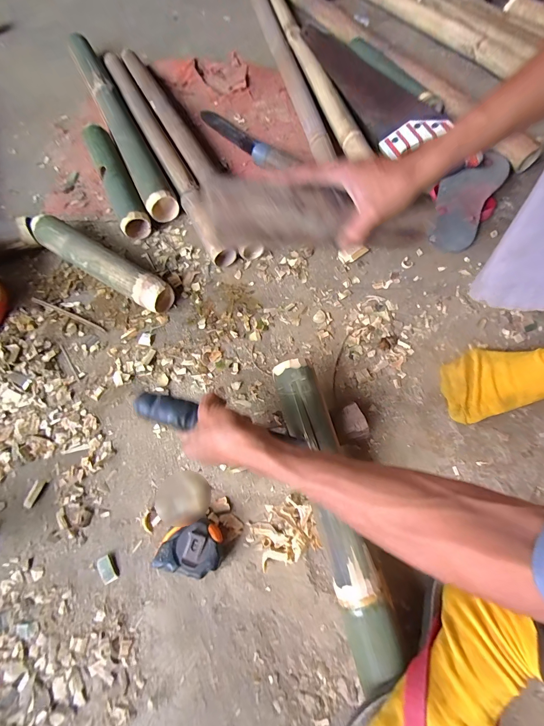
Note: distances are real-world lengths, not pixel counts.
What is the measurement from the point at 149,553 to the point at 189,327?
30.4 cm

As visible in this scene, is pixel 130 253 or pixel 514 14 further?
pixel 514 14

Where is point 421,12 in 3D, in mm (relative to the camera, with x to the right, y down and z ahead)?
(321, -751, 697)

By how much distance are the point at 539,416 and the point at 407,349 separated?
0.186 meters

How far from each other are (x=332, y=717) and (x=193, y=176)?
73.8cm

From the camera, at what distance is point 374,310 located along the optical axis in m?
0.499

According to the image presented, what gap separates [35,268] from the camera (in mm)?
555

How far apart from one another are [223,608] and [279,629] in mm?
64

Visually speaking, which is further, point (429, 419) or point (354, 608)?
point (429, 419)

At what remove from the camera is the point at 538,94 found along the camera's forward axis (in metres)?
0.277

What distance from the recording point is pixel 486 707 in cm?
25.1

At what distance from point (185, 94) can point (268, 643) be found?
0.954m

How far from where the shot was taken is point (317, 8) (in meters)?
0.746

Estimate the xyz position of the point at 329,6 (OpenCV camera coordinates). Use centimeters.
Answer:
(13.4, -83.5, 76.2)

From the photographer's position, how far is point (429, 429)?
1.421 ft

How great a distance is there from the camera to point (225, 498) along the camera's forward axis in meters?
0.407

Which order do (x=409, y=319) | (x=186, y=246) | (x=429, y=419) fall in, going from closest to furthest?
(x=429, y=419) < (x=409, y=319) < (x=186, y=246)

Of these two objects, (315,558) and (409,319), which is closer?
(315,558)

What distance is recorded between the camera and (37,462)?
1.406ft

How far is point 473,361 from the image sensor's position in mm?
443

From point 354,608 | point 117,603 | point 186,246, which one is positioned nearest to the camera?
point 354,608

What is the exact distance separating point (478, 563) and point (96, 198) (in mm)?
740

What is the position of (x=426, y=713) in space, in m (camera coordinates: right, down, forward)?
(0.118, 0.269, 0.250)
